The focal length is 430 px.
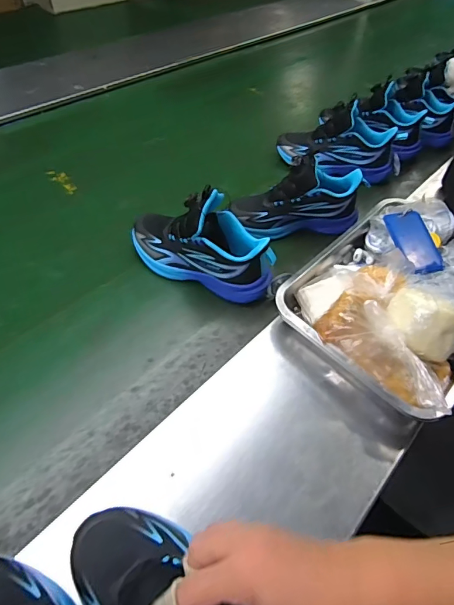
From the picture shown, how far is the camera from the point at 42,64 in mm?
1133

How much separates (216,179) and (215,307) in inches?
12.81

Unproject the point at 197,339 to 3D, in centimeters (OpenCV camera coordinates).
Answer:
(-4.1, 4.9, 65.4)

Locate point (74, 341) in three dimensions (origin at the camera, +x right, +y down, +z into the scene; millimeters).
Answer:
(-216, 49, 657)

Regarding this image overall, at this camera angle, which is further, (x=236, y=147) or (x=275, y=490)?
(x=236, y=147)

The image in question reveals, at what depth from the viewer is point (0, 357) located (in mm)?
640

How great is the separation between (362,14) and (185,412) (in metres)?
1.958

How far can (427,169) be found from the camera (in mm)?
924

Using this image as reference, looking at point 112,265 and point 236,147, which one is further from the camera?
point 236,147

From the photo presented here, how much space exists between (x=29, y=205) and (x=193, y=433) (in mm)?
540

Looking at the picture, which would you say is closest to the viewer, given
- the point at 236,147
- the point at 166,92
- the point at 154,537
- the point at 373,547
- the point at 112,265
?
the point at 373,547

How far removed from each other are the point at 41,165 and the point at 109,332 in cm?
43.9

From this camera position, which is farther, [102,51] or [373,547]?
[102,51]

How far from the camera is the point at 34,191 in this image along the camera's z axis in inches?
33.12

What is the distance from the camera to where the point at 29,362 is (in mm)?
638

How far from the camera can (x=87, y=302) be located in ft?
2.294

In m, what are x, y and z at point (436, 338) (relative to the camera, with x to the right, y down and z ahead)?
(0.264, 0.043, 0.534)

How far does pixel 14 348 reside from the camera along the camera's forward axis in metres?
0.651

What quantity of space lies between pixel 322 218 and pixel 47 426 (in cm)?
51.2

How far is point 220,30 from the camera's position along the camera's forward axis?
4.714 feet

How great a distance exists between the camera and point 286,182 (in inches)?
28.04

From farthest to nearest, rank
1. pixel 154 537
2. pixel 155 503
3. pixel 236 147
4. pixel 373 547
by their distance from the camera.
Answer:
pixel 236 147 > pixel 155 503 > pixel 154 537 > pixel 373 547

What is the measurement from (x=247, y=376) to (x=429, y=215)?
39.1 centimetres
